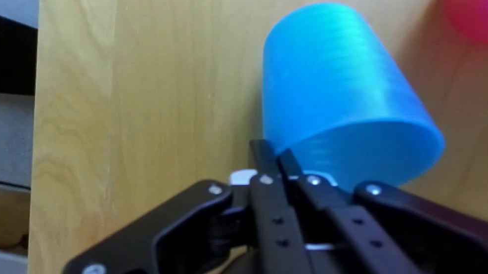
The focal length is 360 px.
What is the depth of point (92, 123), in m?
0.271
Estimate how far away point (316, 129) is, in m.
0.139
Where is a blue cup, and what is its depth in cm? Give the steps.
Position in the image: (327, 64)
Edges: (272, 148), (397, 66)
Size in the image = √((397 - 272)² + (148 - 66)²) = 149 px
Real size ≈ 6.3 cm
Depth = focal length · real size / size in the image = 360 · 6.3 / 149 = 15.2 cm
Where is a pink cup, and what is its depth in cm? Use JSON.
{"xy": [482, 4], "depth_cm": 17.3}
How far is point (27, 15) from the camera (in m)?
1.160
